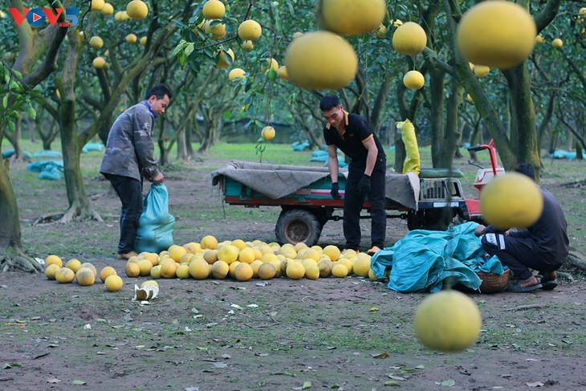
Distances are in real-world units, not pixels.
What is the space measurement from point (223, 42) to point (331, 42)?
19.7ft

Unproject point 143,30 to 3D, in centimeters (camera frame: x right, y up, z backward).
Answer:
(-265, 291, -2637)

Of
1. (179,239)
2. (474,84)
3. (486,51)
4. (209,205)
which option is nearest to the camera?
(486,51)

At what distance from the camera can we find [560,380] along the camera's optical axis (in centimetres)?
830

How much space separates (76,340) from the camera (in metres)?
10.1

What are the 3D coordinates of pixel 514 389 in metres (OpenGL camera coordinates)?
(1.19, -1.04, -7.99)

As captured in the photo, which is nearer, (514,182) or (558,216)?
(514,182)

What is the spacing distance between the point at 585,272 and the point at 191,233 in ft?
26.8

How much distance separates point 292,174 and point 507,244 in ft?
18.9

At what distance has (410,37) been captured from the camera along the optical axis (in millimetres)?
5090

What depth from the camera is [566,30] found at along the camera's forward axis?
1151 inches

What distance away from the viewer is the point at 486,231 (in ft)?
43.7

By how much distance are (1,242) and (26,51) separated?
6.39ft

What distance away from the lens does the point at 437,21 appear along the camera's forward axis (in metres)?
22.2

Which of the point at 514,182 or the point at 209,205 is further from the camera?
the point at 209,205

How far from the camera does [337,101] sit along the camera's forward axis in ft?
46.6

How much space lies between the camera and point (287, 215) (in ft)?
61.0

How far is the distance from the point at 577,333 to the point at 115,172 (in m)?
7.17

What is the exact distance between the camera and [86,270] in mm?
13571

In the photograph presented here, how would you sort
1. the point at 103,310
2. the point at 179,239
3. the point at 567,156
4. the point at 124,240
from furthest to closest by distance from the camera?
the point at 567,156 > the point at 179,239 > the point at 124,240 > the point at 103,310

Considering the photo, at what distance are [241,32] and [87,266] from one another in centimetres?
578

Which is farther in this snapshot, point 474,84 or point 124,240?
point 124,240

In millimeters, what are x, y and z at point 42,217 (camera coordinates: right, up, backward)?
(-3944, -342, -23492)
